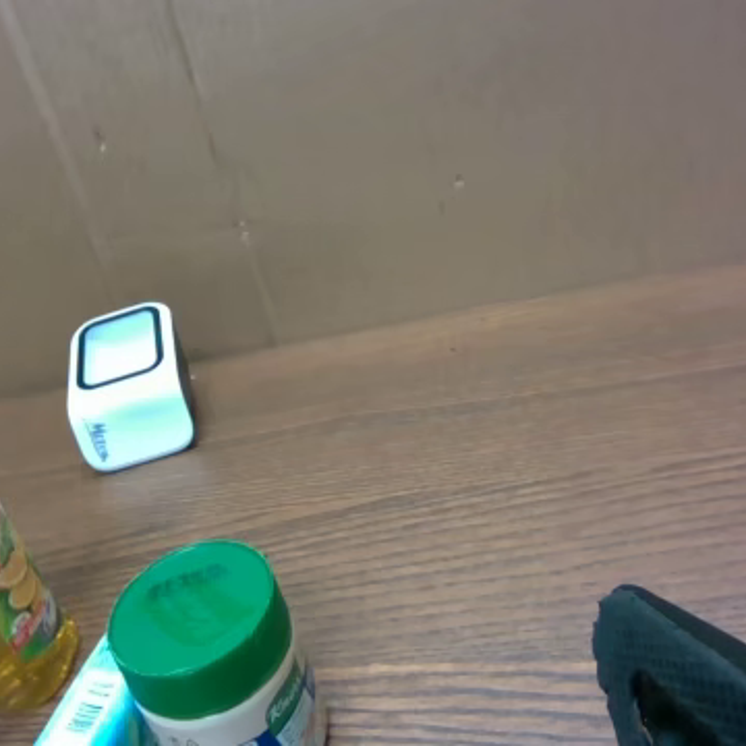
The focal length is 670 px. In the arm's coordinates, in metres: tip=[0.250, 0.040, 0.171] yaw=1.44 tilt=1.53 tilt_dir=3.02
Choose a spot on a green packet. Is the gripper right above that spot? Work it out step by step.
Green packet: pixel (85, 713)
Spot straight below the gripper: below the picture
Offset right in the picture ≈ -0.118 m
Offset up in the picture ≈ 0.104 m
Picture right, in the arm's axes = (cos(yaw), sin(yaw)) = (cos(1.44), sin(1.44)) = (0.130, 0.991)
Picture up, in the arm's axes = (-sin(yaw), cos(yaw)) = (-0.991, 0.130)
Move = offset right × picture right + offset up × picture up = -0.118 × (0.130, 0.991) + 0.104 × (-0.991, 0.130) = (-0.118, -0.103) m
Target = tip + move = (0.250, 0.040) + (-0.118, -0.103) = (0.132, -0.063) m
Length of the move = √((-0.118)² + (-0.103)²) = 0.157 m
Lined up (within 0.02 m)? 0.157 ≥ 0.02, so no
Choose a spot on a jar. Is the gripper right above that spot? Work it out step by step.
Jar: pixel (206, 651)
Spot straight below the gripper: below the picture
Offset right in the picture ≈ -0.055 m
Offset up in the picture ≈ 0.093 m
Picture right, in the arm's axes = (cos(yaw), sin(yaw)) = (cos(1.44), sin(1.44)) = (0.130, 0.991)
Picture up, in the arm's axes = (-sin(yaw), cos(yaw)) = (-0.991, 0.130)
Move = offset right × picture right + offset up × picture up = -0.055 × (0.130, 0.991) + 0.093 × (-0.991, 0.130) = (-0.099, -0.042) m
Target = tip + move = (0.250, 0.040) + (-0.099, -0.042) = (0.151, -0.002) m
Length of the move = √((-0.099)² + (-0.042)²) = 0.108 m
Lined up (within 0.02 m)? 0.108 ≥ 0.02, so no
